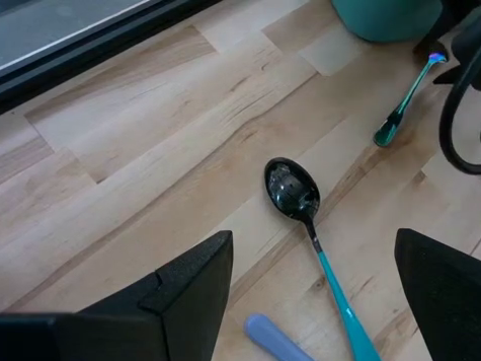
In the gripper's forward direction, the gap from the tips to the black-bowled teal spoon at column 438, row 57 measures 30 cm.
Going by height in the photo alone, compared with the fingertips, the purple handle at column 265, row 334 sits lower.
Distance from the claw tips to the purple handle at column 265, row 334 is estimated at 16 cm.
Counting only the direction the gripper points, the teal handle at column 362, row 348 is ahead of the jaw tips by 10 cm.
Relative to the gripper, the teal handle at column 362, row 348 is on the right.
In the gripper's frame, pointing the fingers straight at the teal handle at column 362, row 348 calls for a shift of 5 cm to the right and 15 cm down.
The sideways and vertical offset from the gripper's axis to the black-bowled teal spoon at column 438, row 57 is 16 cm to the right and 7 cm up.
